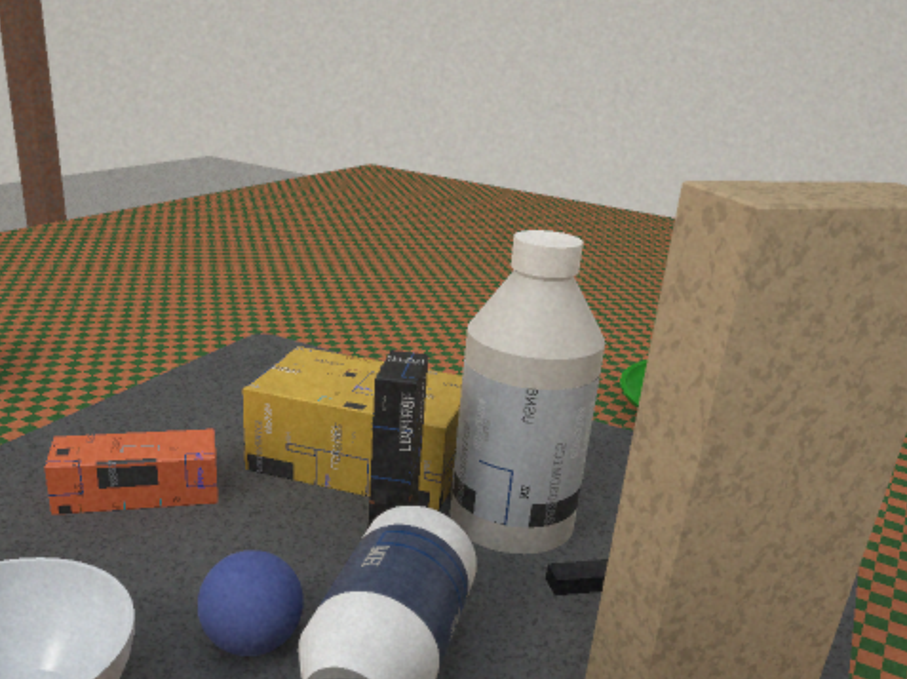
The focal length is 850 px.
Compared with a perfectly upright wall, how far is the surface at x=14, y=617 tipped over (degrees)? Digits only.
33

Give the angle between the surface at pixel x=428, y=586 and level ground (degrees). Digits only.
37

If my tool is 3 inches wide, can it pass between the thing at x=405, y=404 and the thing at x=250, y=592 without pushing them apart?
No

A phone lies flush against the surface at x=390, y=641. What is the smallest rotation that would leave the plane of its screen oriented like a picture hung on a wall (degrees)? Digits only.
49

